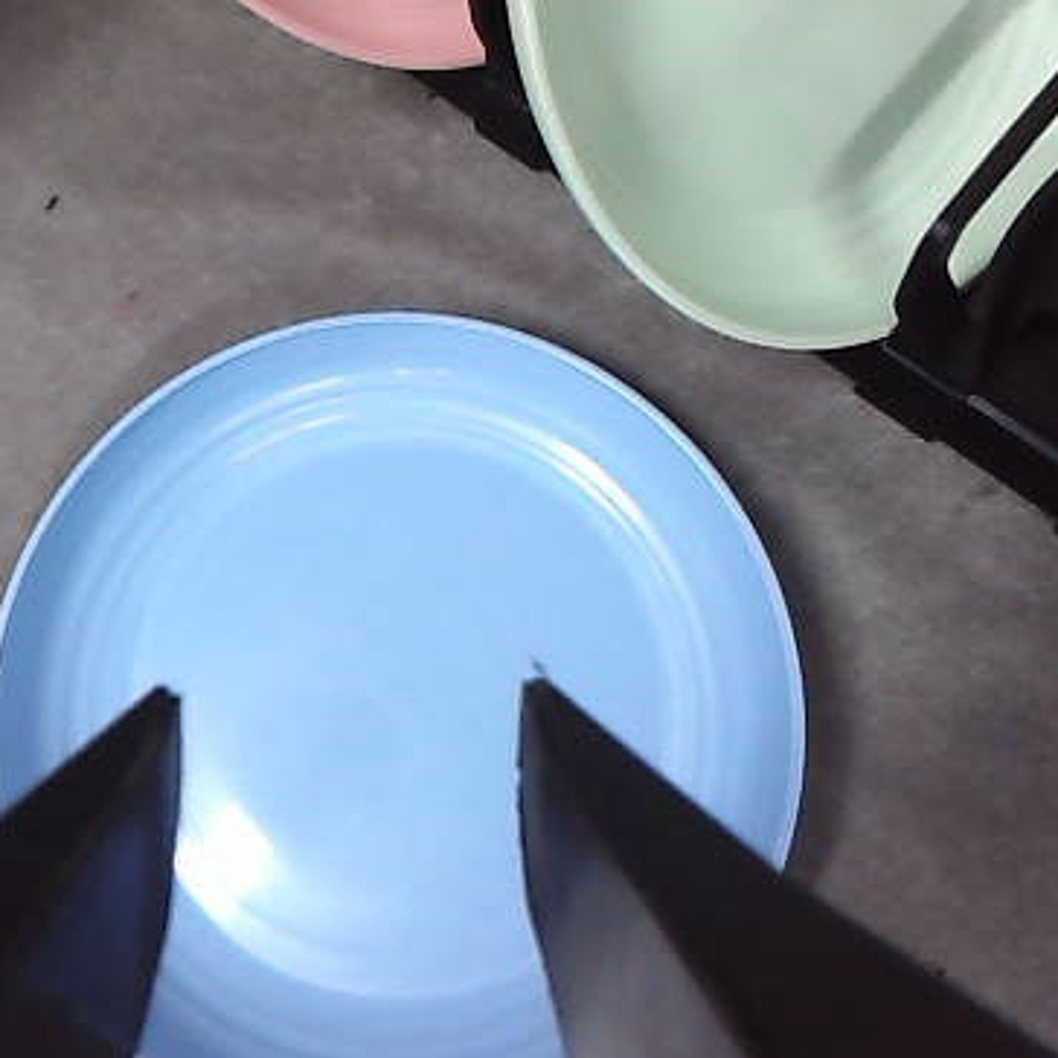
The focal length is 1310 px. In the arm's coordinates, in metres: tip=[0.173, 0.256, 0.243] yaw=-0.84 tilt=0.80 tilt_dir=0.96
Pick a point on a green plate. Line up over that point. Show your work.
Green plate: pixel (815, 13)
Where the gripper would land: (534, 880)
Offset right in the image ≈ 0.082 m
Offset up in the image ≈ 0.199 m
Image right, in the arm's axes = (cos(yaw), sin(yaw)) = (cos(-0.84), sin(-0.84)) = (0.667, -0.745)
Image up, in the arm's axes = (-sin(yaw), cos(yaw)) = (0.745, 0.667)
Move = offset right × image right + offset up × image up = 0.082 × (0.667, -0.745) + 0.199 × (0.745, 0.667) = (0.203, 0.072) m
New position = tip + move = (0.173, 0.256) + (0.203, 0.072) = (0.376, 0.328) m
Distance to move = √(0.203² + 0.072²) = 0.215 m
Lined up before the move (within 0.02 m)? 0.215 ≥ 0.02, so no
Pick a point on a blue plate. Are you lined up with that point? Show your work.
Blue plate: pixel (393, 565)
Where the gripper would land: (534, 880)
Offset right in the image ≈ -0.033 m
Offset up in the image ≈ 0.078 m
Image right, in the arm's axes = (cos(yaw), sin(yaw)) = (cos(-0.84), sin(-0.84)) = (0.667, -0.745)
Image up, in the arm's axes = (-sin(yaw), cos(yaw)) = (0.745, 0.667)
Move = offset right × image right + offset up × image up = -0.033 × (0.667, -0.745) + 0.078 × (0.745, 0.667) = (0.036, 0.077) m
New position = tip + move = (0.173, 0.256) + (0.036, 0.077) = (0.209, 0.333) m
Distance to move = √(0.036² + 0.077²) = 0.085 m
Lined up (within 0.02 m)? 0.085 ≥ 0.02, so no
